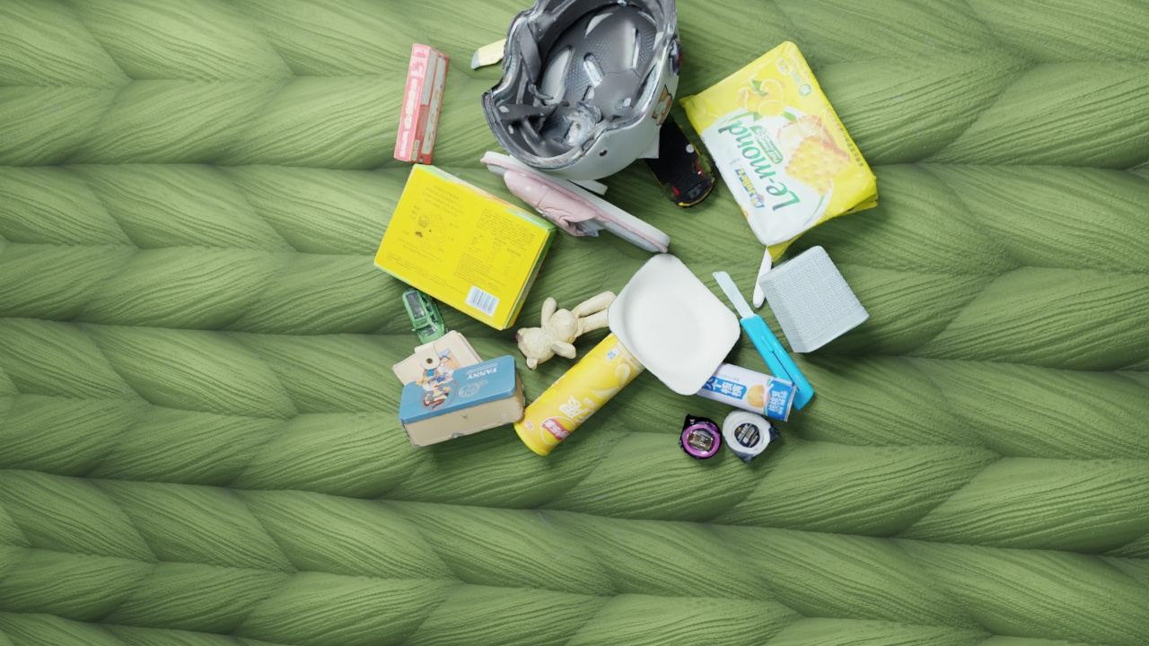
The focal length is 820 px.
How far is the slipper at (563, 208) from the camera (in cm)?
109.2
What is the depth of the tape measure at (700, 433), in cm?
113.7
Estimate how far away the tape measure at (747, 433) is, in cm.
112.8
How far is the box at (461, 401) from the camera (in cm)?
115.1
